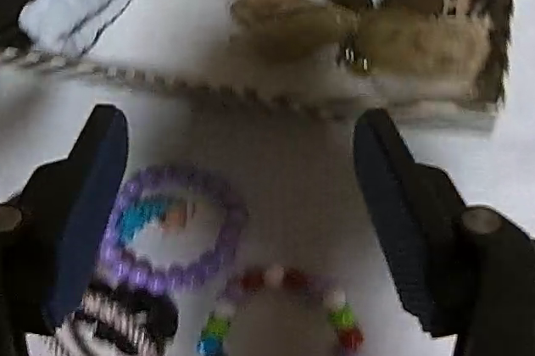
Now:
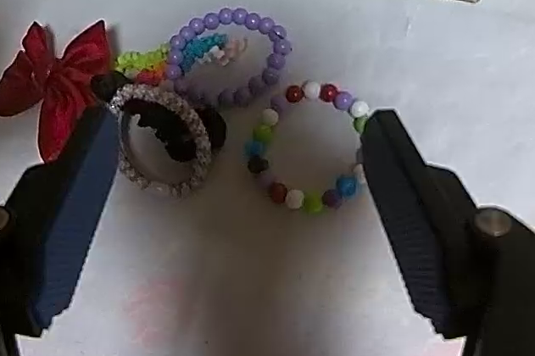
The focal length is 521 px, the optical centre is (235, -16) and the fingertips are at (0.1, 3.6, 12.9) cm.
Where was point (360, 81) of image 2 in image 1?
[337, 261]
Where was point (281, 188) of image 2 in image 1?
out of view
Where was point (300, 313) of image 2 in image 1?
out of view
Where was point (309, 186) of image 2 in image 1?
out of view
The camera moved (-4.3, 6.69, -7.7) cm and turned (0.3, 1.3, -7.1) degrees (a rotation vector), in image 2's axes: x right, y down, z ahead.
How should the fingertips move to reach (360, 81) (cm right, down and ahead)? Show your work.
Same point in image 1: (337, 261)
Lens distortion: too large to triangulate
Depth ≈ 26.5 cm
Right of the camera ≈ 6.6 cm
Down from the camera ≈ 5.1 cm
From the fingertips = (right, down, depth) − fingertips = (6.6, 5.1, 26.5) − (0.1, 3.6, 12.9) = (6.5, 1.5, 13.6) cm
Would closing now pinch that exact spot? no
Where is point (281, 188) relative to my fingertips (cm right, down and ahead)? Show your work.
Same point in image 1: out of view, so can't triangulate
Depth ≈ 23.8 cm
Right of the camera ≈ 2.2 cm
Down from the camera ≈ 9.9 cm
From the fingertips = (right, down, depth) − fingertips = (2.2, 9.9, 23.8) − (0.1, 3.6, 12.9) = (2.1, 6.3, 10.9) cm
Would closing now pinch that exact spot? no
